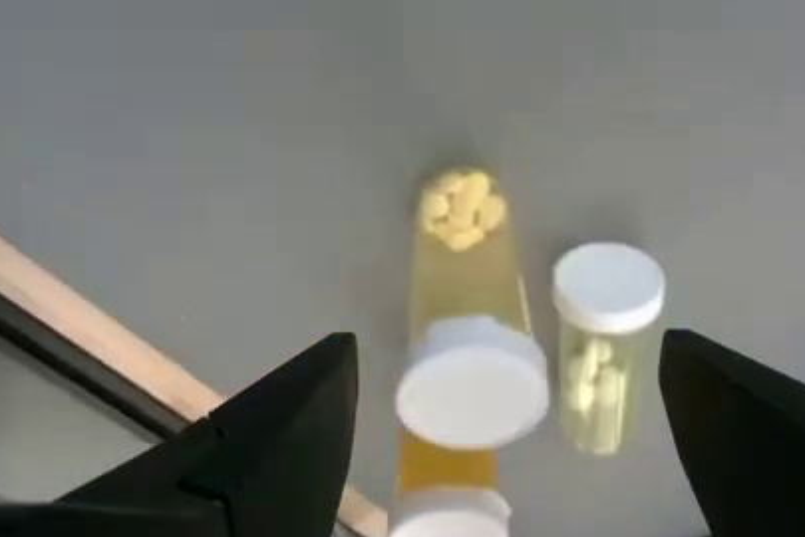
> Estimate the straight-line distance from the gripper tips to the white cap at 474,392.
0.9 centimetres.
